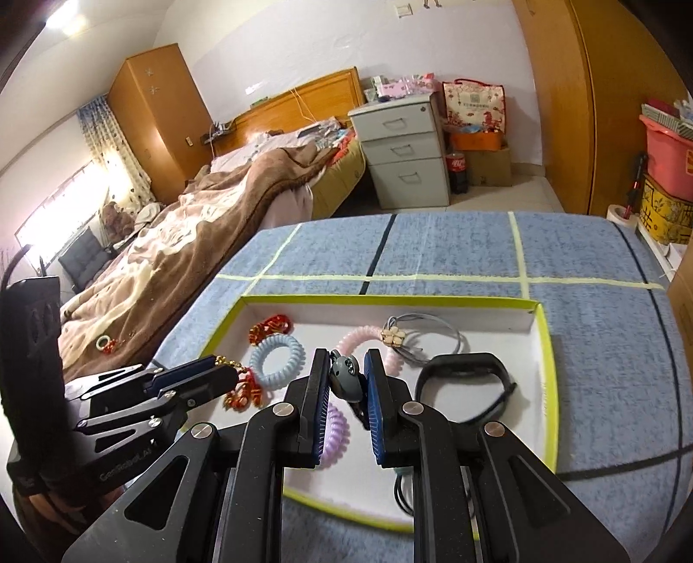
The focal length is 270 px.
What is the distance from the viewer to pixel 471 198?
1241 millimetres

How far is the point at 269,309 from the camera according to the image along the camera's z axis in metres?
0.263

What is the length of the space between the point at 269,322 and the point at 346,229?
16.9 cm

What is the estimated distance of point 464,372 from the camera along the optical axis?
15.6 centimetres

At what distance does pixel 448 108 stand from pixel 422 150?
0.369 metres

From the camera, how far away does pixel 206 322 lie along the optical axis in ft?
1.016

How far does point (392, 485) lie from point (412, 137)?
1.268 m

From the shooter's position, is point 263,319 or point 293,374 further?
point 263,319

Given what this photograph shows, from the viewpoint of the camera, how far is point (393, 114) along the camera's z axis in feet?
3.256

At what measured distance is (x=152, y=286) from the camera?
586mm

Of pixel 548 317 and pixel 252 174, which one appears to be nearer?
pixel 548 317

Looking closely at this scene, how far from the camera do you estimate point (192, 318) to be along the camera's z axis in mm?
328

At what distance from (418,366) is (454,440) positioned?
118 millimetres

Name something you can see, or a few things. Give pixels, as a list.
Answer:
- grey charm hair tie (347,375)
- black band (468,375)

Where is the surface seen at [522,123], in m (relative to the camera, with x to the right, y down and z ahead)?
(1.030, -0.973, 1.061)

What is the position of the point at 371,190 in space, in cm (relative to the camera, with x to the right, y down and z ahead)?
(14.8, -55.6, 140.2)

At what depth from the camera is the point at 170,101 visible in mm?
1438

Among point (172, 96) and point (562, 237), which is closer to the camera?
point (562, 237)
